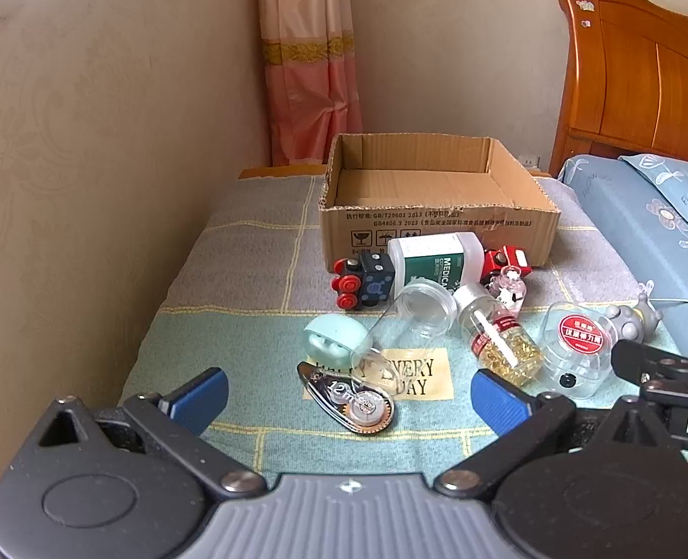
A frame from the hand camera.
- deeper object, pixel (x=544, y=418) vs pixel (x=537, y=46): pixel (x=537, y=46)
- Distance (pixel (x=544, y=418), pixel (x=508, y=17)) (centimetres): 129.1
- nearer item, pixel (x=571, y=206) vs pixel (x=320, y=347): pixel (x=320, y=347)
